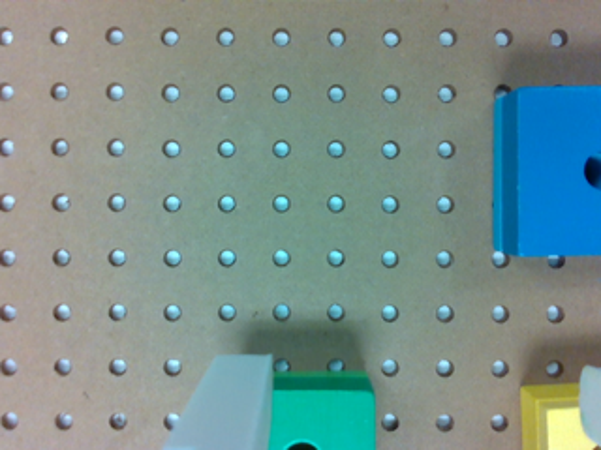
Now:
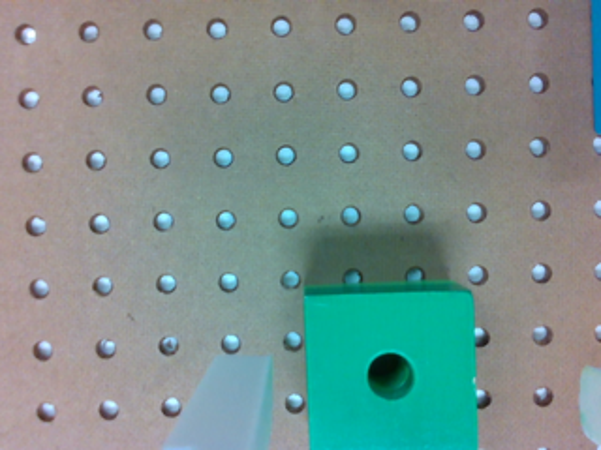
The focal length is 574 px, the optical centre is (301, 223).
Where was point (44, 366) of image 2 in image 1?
[10, 434]
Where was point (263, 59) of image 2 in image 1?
[210, 175]
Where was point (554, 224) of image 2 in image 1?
[457, 326]
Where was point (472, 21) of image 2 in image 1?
[390, 148]
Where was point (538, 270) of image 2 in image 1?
[443, 365]
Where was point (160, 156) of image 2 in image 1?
[117, 255]
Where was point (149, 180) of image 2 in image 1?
[106, 276]
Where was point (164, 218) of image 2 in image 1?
[118, 309]
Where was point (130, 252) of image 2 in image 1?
[88, 338]
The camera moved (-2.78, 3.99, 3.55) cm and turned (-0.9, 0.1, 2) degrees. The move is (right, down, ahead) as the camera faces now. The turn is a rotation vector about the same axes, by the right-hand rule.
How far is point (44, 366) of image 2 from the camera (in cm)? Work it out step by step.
In image 1: (10, 434)
Lens distortion: small
Without the rotation = (10, 434) rotated by (0.9, -0.1, -2) degrees = (18, 434)
Shift in y = 434 - 366 = 68 px
Pixels from centre = 434 - 223 = 211 px
Depth = (focal length * move down - pixels from centre * move ahead) / shift = (574 * 3.99 - 211 * 3.55) / 68 = (2290.26 - 749.05) / 68 = 1541.21 / 68 = 22.7 cm
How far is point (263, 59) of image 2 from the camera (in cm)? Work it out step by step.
In image 1: (210, 175)
Lens distortion: small
Without the rotation = (210, 175) rotated by (0.9, -0.1, -2) degrees = (207, 169)
Shift in y = 169 - 59 = 110 px
Pixels from centre = 169 - 223 = -54 px
Depth = (focal length * move down - pixels from centre * move ahead) / shift = (574 * 3.99 - (-54) * 3.55) / 110 = (2290.26 - (-191.7)) / 110 = 2481.96 / 110 = 22.6 cm
